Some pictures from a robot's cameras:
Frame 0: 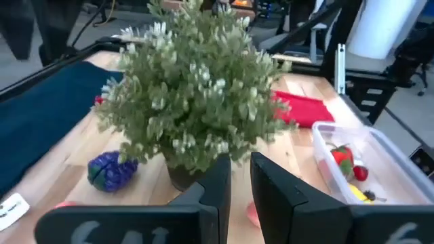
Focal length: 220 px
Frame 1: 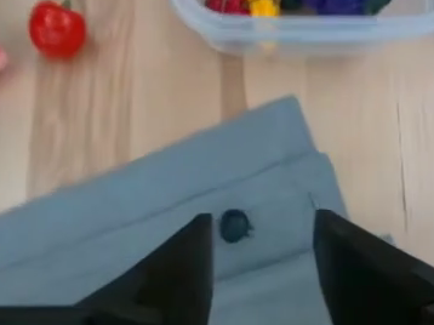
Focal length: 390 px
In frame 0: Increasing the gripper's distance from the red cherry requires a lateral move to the left.
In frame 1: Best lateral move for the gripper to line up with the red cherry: left.
